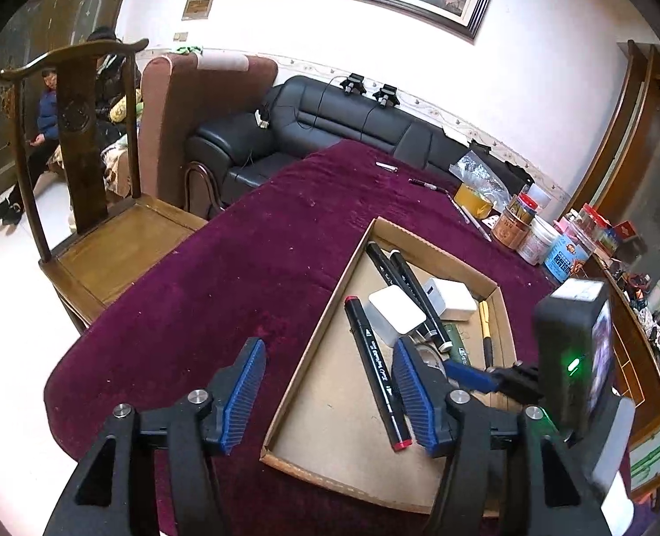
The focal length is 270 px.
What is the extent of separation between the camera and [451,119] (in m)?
1.405

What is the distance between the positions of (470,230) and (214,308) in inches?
20.81

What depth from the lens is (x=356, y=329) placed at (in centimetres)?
22.9

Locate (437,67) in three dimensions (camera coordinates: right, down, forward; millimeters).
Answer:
(654, -1228, 1230)

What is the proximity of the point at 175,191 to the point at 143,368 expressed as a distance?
1.313m

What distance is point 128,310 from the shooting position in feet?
0.550

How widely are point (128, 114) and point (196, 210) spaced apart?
2.692ft

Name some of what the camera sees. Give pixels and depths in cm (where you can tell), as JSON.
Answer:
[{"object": "box", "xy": [308, 361]}, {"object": "green lighter", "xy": [458, 345], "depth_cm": 24.4}, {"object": "tape roll", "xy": [432, 361]}]

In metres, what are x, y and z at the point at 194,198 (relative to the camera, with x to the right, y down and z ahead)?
(-0.699, -0.364, 1.254)

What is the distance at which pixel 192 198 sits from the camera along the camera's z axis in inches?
49.52

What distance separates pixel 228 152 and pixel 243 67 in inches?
21.62

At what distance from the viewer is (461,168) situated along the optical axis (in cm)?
130.7

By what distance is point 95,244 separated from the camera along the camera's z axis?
0.486 m

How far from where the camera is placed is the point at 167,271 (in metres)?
0.209

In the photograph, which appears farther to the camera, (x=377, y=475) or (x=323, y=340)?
(x=323, y=340)

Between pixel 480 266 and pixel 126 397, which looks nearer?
pixel 126 397

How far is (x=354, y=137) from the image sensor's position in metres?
1.398

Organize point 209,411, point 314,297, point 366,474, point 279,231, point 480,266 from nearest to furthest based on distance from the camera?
point 209,411, point 366,474, point 314,297, point 279,231, point 480,266
